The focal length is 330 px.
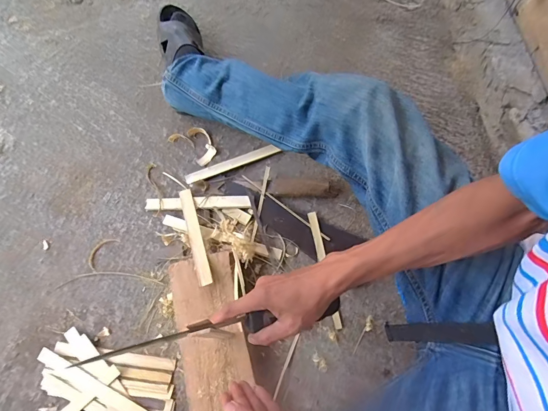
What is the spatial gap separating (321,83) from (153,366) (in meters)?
0.574

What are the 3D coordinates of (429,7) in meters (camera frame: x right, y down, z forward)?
(0.414, -0.528, 0.874)

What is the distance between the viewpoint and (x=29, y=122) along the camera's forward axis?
30.05 inches

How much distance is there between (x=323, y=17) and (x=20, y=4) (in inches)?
31.81

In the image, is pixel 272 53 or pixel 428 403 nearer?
pixel 428 403

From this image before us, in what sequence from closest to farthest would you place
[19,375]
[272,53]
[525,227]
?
1. [525,227]
2. [19,375]
3. [272,53]

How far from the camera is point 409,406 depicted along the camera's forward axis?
0.394 metres

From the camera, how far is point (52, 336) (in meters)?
0.616

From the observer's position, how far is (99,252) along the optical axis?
2.192ft

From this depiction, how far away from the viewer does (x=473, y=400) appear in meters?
0.378

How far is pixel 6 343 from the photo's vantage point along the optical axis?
611mm

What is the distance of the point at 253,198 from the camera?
2.239ft

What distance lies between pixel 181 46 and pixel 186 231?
406 mm

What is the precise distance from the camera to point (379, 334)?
1.996 feet

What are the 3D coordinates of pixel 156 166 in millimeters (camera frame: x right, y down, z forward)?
(-259, -86, 726)

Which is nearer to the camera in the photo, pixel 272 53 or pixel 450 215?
pixel 450 215

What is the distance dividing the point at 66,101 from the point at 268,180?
53.2 centimetres

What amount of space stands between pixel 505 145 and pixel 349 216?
37.5cm

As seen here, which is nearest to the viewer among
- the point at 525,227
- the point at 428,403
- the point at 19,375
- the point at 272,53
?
the point at 525,227

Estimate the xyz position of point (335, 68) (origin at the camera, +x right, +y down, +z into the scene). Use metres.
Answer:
(0.158, -0.350, 0.836)

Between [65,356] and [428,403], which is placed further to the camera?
[65,356]

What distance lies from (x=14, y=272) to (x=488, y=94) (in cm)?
108.8

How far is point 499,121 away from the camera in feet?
2.375
